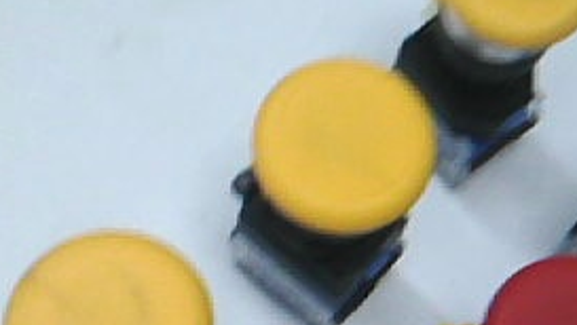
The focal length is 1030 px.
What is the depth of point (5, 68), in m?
0.286
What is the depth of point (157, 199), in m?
0.284
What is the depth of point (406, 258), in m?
0.290
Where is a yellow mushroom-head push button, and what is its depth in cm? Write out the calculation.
Position in the image: (343, 140)
Endpoints: (252, 162), (404, 220)
Span in pixels = √((404 - 252)² + (220 - 162)²) = 163 px
Actual span ≈ 3.3 cm
Depth = focal length × actual span / span in pixels = 1030 × 3.3 / 163 = 20.9 cm
